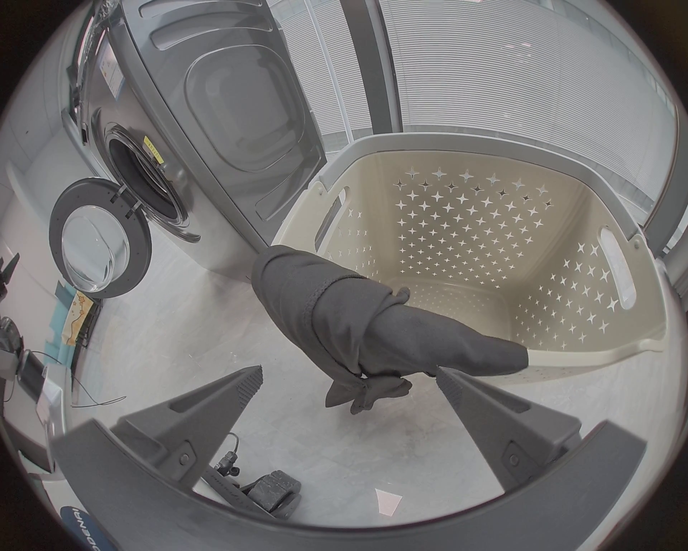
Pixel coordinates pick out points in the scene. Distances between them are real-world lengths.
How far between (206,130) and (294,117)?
0.243 metres

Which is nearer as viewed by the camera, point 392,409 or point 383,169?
point 383,169

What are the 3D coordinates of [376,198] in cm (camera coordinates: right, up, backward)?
(5.3, 12.7, -29.5)

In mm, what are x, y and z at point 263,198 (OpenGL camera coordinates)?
(-166, 156, -345)

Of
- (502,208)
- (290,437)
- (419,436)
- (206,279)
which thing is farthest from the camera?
(206,279)

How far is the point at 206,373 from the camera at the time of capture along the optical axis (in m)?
0.476

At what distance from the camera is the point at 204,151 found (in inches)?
8.32

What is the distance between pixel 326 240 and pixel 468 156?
0.736ft

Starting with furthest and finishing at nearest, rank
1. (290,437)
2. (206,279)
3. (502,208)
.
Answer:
(206,279)
(290,437)
(502,208)

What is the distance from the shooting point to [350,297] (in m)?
0.104

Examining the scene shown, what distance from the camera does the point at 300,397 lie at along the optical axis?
15.22 inches

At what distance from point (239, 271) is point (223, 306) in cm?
19.9

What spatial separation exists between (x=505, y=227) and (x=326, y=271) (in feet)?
1.060

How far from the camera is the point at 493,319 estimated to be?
0.359 metres

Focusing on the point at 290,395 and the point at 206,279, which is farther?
the point at 206,279

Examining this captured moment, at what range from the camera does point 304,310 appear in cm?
10.3

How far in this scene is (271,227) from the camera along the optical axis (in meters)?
0.382

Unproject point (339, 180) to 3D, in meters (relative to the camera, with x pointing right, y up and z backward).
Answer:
(-0.006, 0.119, -0.219)

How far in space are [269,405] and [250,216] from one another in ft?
1.468

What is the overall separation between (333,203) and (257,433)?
0.544 m

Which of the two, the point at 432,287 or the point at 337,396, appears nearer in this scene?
the point at 337,396

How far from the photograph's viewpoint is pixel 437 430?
27.9cm

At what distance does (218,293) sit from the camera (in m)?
0.656
